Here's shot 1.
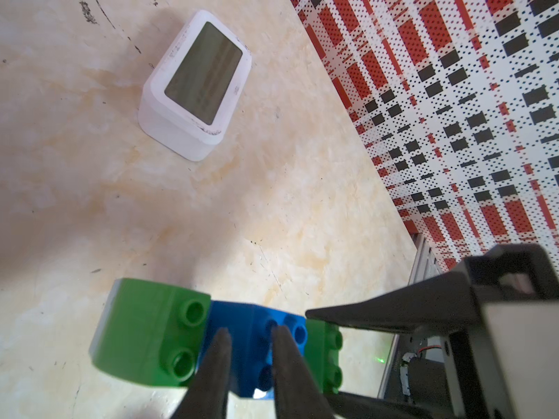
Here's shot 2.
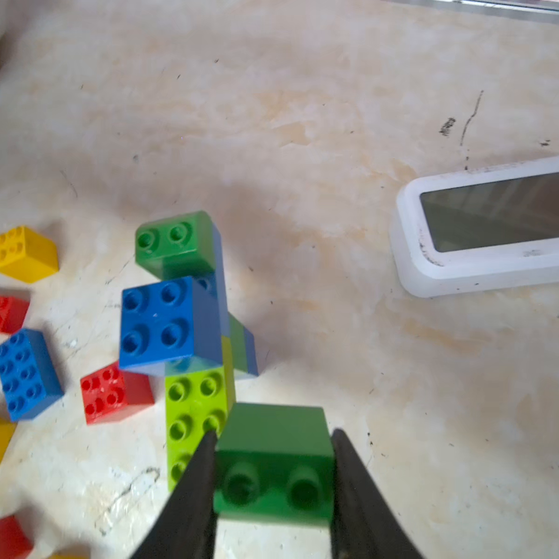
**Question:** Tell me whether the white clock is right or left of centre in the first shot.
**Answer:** Left

